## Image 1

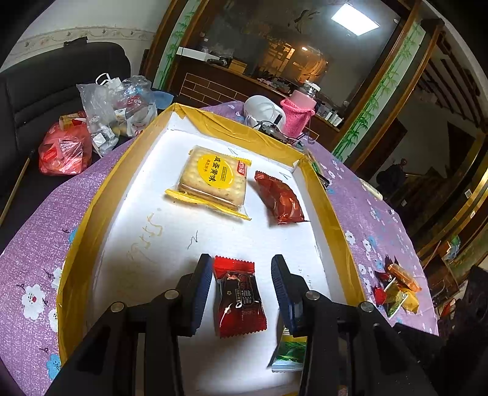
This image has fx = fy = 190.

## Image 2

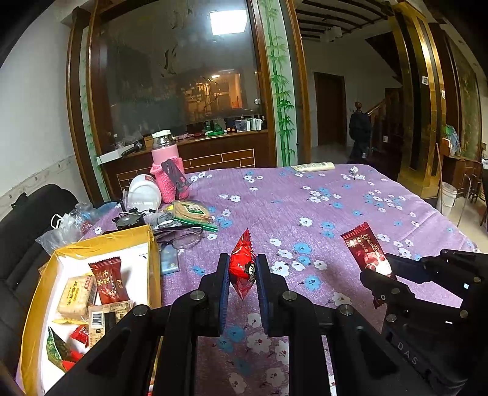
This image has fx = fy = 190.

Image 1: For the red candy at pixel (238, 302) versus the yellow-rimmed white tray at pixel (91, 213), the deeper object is the red candy.
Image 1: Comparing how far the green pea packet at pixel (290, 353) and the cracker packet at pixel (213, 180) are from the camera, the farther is the cracker packet.
